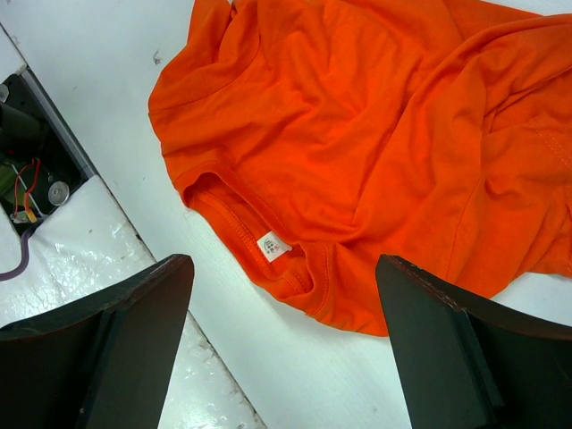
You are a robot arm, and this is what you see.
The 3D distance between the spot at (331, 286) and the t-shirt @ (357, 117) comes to 0.157 m.
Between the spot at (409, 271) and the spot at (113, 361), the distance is 0.090 m.
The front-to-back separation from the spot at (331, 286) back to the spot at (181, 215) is 0.089 m.
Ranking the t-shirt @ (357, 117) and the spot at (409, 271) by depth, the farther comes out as the t-shirt @ (357, 117).
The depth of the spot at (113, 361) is 0.085 m.
